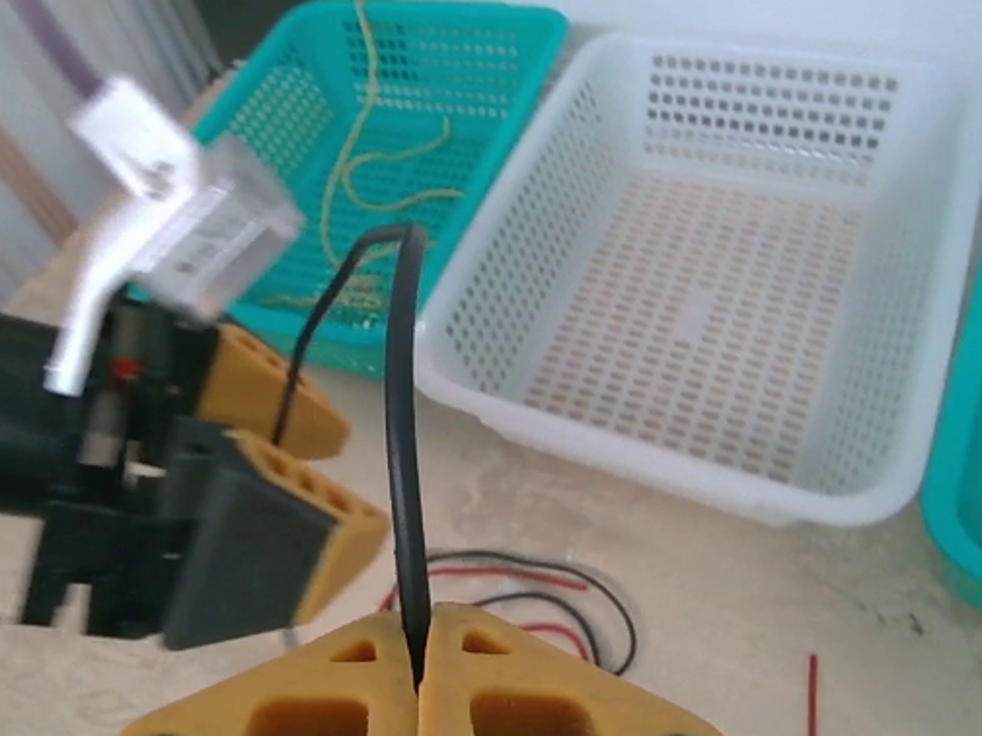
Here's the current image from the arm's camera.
The white basket located at column 698, row 293 is roughly 10.5 in across.
The camera is separated from the teal plastic basket located at column 468, row 63 by 26.4 in.
